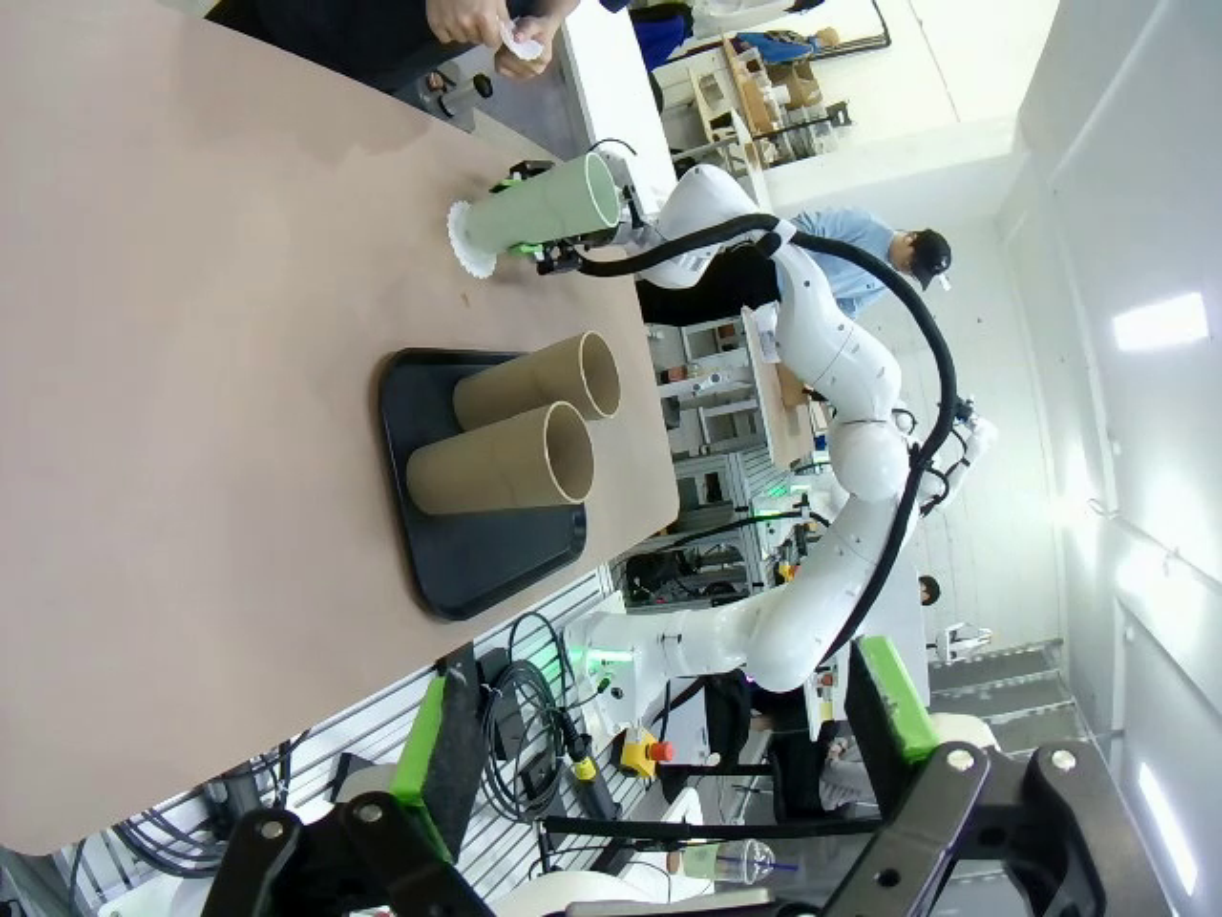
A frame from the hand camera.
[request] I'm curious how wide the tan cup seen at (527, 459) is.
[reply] 7.1 cm
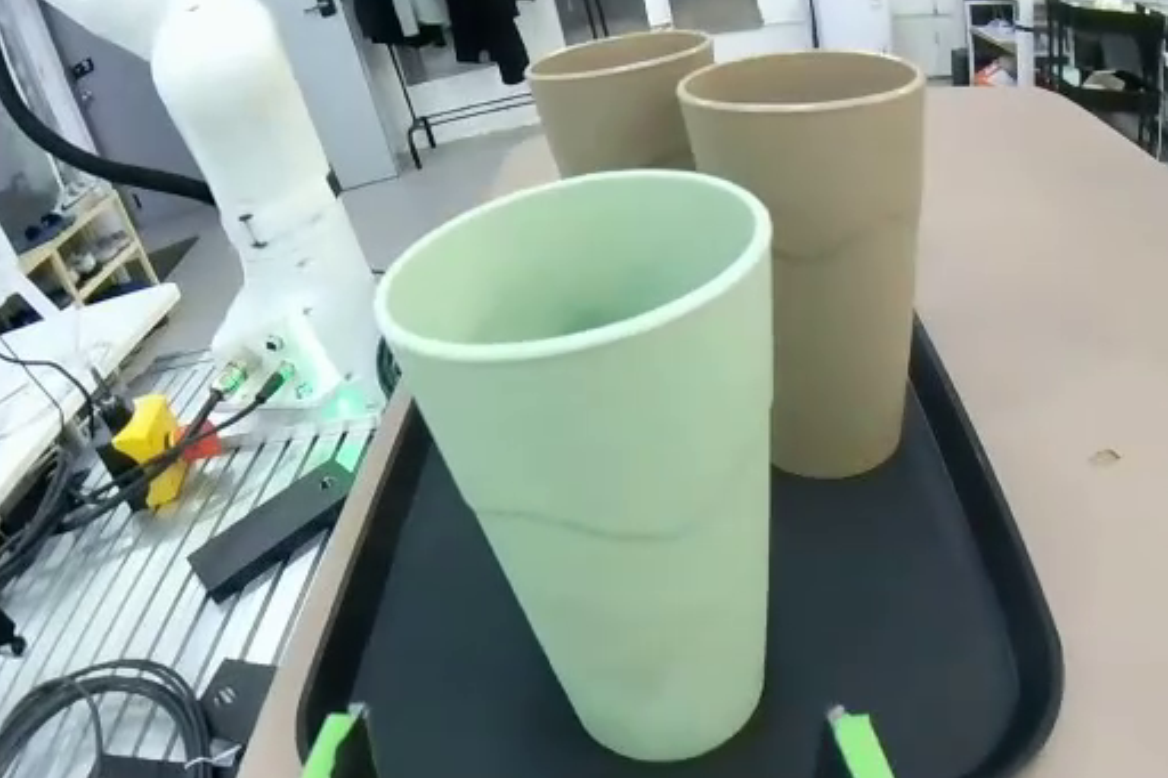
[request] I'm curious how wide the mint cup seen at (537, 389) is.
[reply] 7.2 cm
